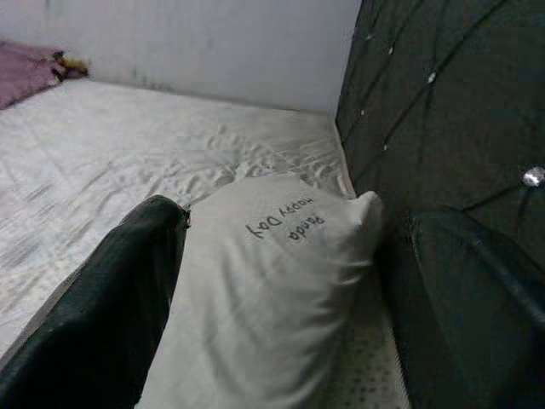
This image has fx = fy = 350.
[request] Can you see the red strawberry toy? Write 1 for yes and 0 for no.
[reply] 0
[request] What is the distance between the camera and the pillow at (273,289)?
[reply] 15.4 inches.
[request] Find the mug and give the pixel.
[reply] No mug in view.
